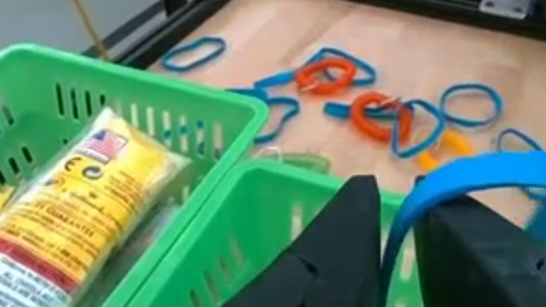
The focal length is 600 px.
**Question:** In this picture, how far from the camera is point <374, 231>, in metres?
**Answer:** It's roughly 0.081 metres from the lens.

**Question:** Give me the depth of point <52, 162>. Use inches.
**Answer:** Its depth is about 7.4 inches.

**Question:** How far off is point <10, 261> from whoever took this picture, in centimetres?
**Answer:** Around 15.9 centimetres.

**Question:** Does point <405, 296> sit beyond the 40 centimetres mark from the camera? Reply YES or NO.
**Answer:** NO.

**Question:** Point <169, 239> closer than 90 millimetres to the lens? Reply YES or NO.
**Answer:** NO.

